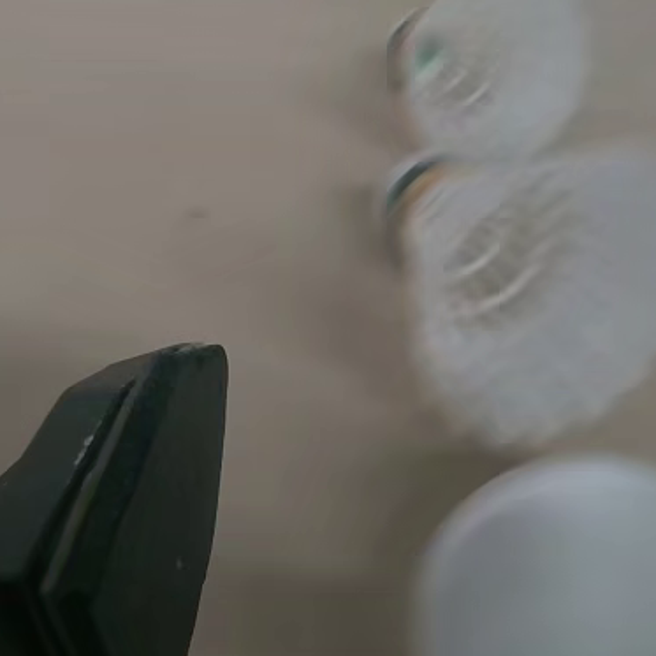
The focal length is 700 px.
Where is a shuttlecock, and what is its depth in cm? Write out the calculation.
Location: (553, 268)
Opposite edges: (541, 159), (549, 440)
Size in the image = √((549 − 541)² + (440 − 159)²) = 281 px
Physical size ≈ 6.8 cm
Distance = focal length × physical size / size in the image = 700 × 6.8 / 281 = 16.9 cm
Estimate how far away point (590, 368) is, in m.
0.153
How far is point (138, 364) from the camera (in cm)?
8.1
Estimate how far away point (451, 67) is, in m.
0.238
